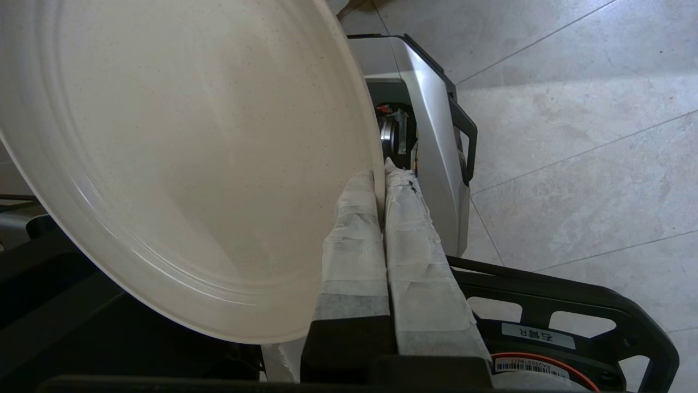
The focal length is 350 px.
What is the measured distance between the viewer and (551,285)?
211 mm

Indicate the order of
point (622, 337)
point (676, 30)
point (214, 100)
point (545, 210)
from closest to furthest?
point (214, 100) → point (622, 337) → point (676, 30) → point (545, 210)

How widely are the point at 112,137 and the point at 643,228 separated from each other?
49.60 inches

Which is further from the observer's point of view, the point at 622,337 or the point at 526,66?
the point at 526,66

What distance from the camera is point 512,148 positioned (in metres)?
1.017

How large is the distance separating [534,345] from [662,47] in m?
0.970

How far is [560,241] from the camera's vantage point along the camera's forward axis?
3.570ft

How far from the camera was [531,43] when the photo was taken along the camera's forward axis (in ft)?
2.925

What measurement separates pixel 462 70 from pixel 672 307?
969 mm

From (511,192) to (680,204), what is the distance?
41.9 centimetres

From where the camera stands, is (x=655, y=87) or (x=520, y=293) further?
(x=655, y=87)

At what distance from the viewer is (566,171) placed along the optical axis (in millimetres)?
993

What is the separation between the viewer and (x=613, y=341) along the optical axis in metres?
0.200

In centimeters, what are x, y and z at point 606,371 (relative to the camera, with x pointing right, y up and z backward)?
(13.9, -9.5, -18.9)

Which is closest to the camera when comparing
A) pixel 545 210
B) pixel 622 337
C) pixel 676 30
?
pixel 622 337

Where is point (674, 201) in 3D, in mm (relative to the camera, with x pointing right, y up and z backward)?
(871, -8, -934)

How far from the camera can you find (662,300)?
3.484 feet

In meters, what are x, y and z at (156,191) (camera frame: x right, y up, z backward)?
(-0.112, 0.004, -0.199)

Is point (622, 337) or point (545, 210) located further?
point (545, 210)

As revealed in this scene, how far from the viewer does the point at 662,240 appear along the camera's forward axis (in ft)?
3.243

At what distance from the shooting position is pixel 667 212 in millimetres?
952

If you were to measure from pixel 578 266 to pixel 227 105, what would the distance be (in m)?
1.247

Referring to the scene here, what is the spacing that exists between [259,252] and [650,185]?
113.8 centimetres
